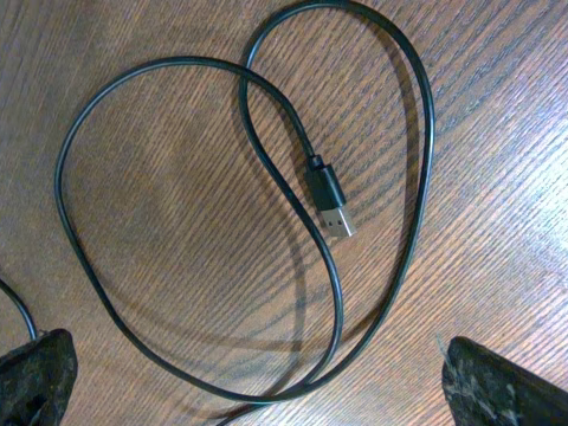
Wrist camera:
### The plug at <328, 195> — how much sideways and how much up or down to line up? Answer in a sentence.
Slide 1.0 inches right and 0.5 inches up.

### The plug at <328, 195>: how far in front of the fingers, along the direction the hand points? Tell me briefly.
Looks like 2.9 inches.

